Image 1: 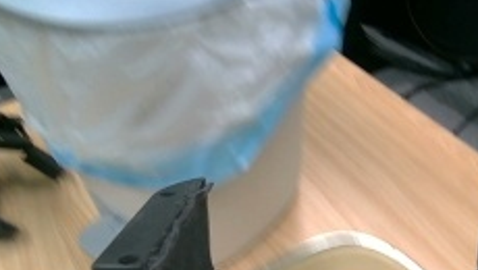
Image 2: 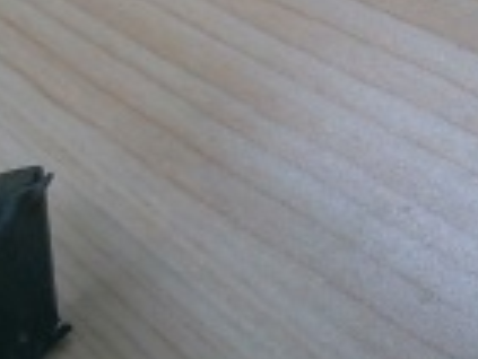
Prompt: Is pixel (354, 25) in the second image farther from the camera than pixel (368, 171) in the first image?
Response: No.

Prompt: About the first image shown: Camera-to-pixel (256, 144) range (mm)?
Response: 295

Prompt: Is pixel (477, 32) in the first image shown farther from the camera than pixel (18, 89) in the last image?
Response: Yes.

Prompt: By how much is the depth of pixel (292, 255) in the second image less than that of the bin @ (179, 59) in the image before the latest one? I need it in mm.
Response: 143

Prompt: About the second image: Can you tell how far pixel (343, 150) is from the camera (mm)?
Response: 116

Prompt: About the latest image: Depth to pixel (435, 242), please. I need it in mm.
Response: 109

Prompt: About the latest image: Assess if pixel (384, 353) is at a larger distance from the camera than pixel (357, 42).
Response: No.

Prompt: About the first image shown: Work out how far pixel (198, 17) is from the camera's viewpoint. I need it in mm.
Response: 244

